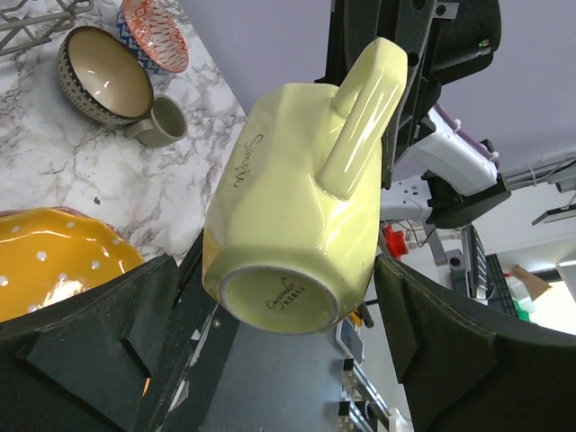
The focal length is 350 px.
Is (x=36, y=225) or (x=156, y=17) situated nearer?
(x=36, y=225)

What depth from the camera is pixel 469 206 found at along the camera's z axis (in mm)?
523

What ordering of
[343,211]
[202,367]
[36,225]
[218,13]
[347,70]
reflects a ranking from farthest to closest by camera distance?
[218,13], [202,367], [36,225], [347,70], [343,211]

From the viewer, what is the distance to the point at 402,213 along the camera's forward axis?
0.577 m

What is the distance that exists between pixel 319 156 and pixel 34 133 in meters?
0.375

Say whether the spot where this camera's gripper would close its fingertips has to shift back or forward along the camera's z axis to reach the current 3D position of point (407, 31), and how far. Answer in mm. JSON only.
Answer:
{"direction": "forward", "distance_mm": 61}

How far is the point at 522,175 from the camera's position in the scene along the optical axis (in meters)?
0.747

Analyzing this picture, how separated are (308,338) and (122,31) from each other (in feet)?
2.122

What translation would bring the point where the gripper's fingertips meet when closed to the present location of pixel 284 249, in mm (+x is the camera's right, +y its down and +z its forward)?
(5, -9, -31)

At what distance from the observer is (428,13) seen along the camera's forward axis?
0.206 metres

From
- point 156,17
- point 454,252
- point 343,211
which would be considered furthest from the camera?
point 454,252

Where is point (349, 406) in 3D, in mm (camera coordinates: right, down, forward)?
(132, 419, 789)

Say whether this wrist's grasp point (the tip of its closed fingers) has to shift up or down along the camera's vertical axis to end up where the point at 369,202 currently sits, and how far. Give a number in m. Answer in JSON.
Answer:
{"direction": "up", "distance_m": 0.026}

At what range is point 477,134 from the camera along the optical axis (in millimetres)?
780

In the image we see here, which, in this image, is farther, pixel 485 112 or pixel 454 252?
pixel 454 252

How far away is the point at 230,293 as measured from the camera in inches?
5.38

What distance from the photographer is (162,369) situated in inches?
16.98

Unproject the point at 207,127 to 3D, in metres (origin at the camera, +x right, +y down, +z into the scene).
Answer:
(-0.156, -0.173, 0.656)

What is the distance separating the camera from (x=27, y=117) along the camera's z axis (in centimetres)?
37.1

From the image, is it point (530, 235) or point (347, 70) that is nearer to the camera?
point (347, 70)

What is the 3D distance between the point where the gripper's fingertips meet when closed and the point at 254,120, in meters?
0.076

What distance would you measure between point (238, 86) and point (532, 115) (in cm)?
63.4

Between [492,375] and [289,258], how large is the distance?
6.7 centimetres

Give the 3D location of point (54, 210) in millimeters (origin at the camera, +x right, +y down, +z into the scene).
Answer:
(-210, -9, 309)

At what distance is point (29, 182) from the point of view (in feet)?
1.161

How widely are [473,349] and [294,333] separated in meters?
0.086

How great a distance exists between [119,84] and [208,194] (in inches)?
8.51
